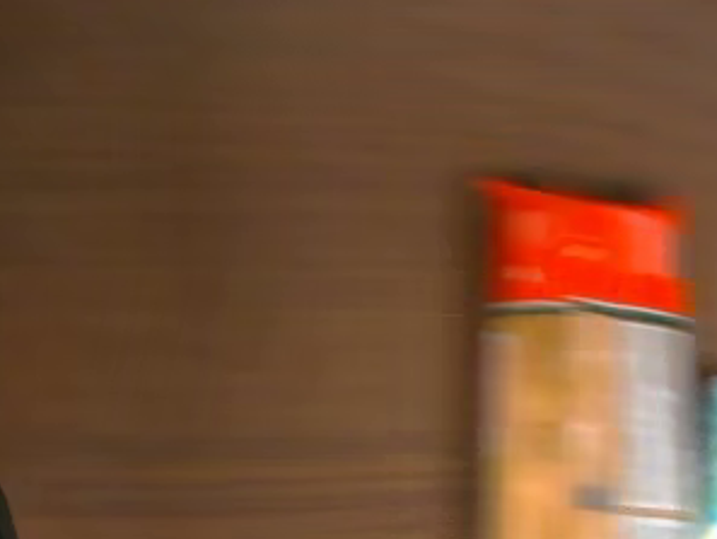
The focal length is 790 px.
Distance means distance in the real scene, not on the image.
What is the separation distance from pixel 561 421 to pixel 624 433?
0.026 meters

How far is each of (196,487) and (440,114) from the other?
21.3 cm

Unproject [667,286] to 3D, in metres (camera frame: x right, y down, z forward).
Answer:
(0.135, 0.007, 0.339)

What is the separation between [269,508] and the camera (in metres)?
0.347

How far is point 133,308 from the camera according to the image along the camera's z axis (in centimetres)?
37.2

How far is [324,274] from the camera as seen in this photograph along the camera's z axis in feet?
1.233

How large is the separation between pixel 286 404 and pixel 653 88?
24.7 cm

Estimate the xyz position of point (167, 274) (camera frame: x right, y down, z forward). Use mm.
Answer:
(-90, 2, 377)

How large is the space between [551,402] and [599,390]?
0.067 feet

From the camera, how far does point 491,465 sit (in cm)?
33.6

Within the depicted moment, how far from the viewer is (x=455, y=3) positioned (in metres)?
0.416

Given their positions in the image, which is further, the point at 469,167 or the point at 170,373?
the point at 469,167

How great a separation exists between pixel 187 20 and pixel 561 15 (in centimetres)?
20.0

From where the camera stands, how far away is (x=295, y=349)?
0.366 m

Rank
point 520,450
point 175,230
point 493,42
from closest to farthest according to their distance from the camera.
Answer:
point 520,450, point 175,230, point 493,42

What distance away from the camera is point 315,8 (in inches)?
16.39

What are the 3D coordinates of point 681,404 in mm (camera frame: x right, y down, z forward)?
(137, 57, 328)

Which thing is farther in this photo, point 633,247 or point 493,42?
point 493,42

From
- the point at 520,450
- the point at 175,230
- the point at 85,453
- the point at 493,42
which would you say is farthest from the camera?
the point at 493,42

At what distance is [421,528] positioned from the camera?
344mm

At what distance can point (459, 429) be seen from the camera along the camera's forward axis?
355 mm
